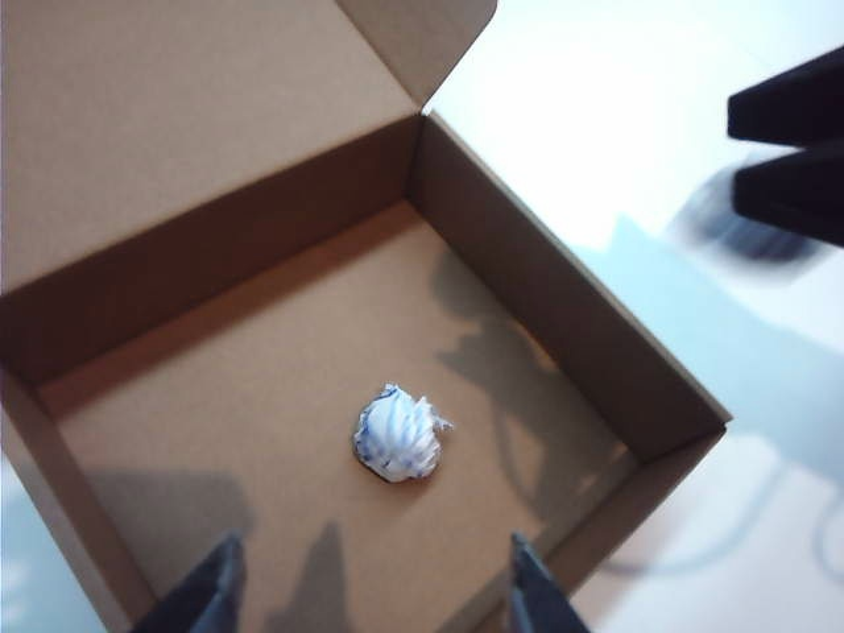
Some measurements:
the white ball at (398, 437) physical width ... 3.6cm
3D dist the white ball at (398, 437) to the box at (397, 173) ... 13.6cm
